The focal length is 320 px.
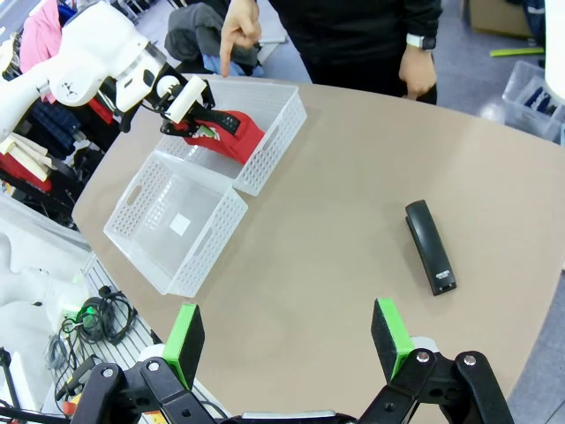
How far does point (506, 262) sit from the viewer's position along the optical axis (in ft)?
1.125

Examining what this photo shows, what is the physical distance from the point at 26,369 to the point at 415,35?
207.1 cm

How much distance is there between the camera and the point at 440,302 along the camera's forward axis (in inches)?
14.42

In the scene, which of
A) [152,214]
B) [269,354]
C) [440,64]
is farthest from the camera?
[440,64]

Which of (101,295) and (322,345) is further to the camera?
(101,295)

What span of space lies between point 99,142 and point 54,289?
53.52 inches

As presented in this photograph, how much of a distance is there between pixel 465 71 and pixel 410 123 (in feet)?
5.030

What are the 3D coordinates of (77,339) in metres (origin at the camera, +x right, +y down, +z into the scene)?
(-0.657, 0.386, 0.826)

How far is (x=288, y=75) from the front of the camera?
7.279 feet

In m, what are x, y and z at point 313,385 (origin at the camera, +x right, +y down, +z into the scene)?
(0.042, 0.225, 0.392)

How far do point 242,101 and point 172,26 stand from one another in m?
1.964

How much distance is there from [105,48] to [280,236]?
1.352 feet

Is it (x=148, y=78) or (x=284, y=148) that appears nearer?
(x=148, y=78)

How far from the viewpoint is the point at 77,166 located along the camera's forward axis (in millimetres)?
2791

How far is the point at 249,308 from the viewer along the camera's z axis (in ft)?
1.597

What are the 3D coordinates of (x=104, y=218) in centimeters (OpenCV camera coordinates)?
(-49.6, -0.1, 79.9)

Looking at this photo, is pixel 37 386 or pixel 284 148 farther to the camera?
pixel 37 386

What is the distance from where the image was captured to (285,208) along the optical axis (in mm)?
537

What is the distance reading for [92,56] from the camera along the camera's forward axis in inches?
15.20

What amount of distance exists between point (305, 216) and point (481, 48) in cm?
194.4

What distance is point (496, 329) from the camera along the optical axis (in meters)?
0.317

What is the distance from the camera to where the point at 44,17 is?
3.698 feet

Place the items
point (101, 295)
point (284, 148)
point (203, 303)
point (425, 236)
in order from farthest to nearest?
point (101, 295), point (284, 148), point (203, 303), point (425, 236)
